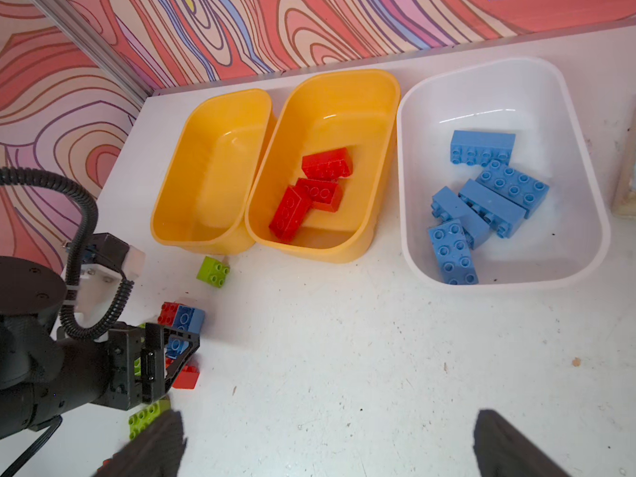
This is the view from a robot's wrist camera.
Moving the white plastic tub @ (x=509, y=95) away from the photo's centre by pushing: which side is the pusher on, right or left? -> left
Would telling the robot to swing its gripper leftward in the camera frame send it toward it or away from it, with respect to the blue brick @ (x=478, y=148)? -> away from it
